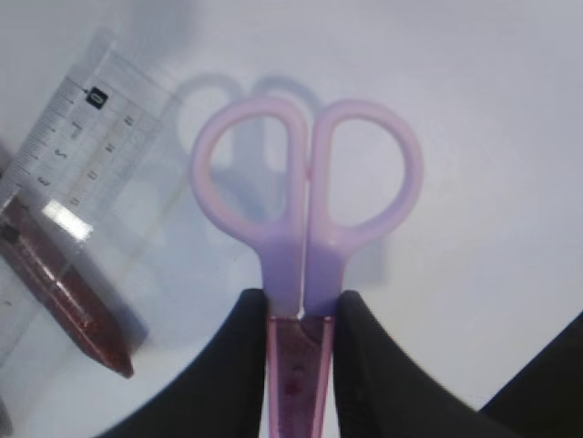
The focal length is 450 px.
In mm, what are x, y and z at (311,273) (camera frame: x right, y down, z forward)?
(5, 18, 116)

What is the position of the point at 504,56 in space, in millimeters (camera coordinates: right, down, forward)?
(69, -48, 146)

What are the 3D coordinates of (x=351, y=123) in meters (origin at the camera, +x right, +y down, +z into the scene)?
(0.020, -0.027, 0.149)

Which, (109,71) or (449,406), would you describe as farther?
(109,71)

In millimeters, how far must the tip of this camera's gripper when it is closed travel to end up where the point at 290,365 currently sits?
12

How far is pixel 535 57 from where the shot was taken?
147mm

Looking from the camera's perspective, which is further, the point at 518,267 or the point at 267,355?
the point at 518,267

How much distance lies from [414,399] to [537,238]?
114 mm

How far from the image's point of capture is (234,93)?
145mm

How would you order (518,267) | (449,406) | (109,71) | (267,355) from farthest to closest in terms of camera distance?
1. (518,267)
2. (109,71)
3. (267,355)
4. (449,406)

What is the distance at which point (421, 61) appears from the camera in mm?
145

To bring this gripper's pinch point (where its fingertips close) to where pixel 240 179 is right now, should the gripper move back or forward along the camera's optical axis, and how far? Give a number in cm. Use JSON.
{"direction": "forward", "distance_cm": 3.1}

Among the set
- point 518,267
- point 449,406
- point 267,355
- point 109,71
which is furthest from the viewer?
point 518,267

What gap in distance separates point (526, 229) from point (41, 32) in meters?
0.173

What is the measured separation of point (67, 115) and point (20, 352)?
0.286ft

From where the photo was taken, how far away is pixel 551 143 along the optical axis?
0.154 m

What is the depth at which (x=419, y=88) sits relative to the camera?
0.484 ft

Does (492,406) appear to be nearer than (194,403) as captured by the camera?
No

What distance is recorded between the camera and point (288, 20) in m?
0.141

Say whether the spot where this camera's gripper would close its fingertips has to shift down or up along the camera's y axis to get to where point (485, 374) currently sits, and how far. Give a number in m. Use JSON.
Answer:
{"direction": "down", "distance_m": 0.033}

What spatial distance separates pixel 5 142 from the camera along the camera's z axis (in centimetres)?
14.5

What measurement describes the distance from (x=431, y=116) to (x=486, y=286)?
0.066 m

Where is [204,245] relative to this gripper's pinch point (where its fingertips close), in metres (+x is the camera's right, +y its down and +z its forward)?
(-0.033, -0.017, 0.036)

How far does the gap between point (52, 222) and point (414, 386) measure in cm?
12.4

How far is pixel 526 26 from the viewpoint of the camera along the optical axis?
14.4 centimetres

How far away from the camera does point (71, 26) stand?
0.139 m
